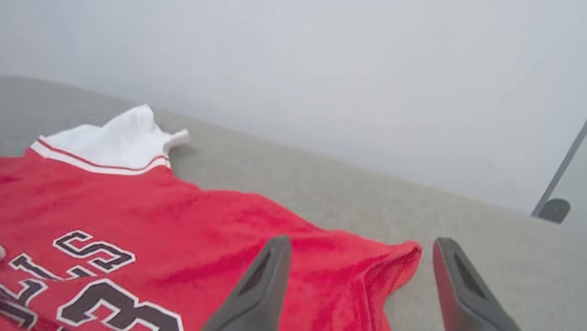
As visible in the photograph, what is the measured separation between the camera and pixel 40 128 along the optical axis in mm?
488

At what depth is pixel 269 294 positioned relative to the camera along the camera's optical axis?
0.282 feet

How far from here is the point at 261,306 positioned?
8.2 cm

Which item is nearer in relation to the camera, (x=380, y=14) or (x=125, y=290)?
(x=125, y=290)

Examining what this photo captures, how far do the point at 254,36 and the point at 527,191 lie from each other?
20.80 inches

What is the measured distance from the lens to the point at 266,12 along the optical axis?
1.939 feet

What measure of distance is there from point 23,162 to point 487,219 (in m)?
0.486

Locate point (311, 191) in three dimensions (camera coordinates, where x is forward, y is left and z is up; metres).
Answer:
(0.391, -0.020, -0.028)

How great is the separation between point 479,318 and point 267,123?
64.2cm

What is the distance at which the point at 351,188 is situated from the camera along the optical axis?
1.311 feet

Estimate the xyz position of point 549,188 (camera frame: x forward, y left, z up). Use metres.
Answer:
(0.558, -0.438, -0.039)

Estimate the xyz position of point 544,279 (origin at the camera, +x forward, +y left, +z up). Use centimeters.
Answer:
(29.8, -23.2, -10.6)

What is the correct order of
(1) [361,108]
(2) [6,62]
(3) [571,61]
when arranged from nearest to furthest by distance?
(3) [571,61]
(1) [361,108]
(2) [6,62]

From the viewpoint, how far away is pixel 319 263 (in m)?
0.296

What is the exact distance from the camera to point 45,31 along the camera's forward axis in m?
0.805

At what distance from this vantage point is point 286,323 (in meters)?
0.260

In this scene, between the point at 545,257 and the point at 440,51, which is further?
the point at 440,51

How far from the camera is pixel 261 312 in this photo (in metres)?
0.082

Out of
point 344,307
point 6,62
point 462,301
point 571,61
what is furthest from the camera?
point 6,62

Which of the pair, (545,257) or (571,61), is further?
(571,61)

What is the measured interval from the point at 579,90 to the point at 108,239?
595mm

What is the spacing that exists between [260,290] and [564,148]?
598 millimetres

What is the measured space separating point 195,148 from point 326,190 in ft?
0.556
